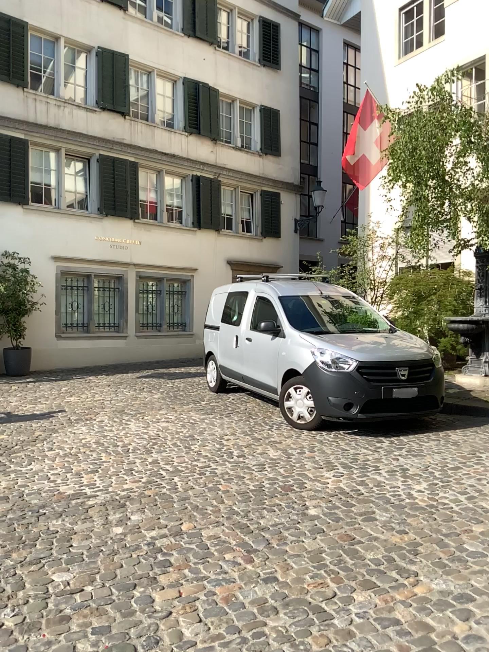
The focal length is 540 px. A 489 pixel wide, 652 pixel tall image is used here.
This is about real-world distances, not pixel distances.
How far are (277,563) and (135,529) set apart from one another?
3.26 feet

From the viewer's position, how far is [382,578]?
107 inches

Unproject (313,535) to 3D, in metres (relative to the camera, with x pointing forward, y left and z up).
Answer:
(3.23, -0.40, -1.26)

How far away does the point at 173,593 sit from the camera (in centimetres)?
265

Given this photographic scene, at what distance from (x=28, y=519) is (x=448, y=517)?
2716 mm

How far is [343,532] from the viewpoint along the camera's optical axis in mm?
3250

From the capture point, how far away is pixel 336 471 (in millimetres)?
4402

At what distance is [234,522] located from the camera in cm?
345

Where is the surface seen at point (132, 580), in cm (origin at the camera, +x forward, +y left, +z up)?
(278, 58, -132)

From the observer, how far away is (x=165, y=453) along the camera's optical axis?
4.98 meters

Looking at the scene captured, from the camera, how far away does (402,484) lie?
4039 mm

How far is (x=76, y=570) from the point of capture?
290cm

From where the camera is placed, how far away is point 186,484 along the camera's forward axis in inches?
165

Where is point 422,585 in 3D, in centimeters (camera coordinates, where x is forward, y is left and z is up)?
(264, -87, -128)
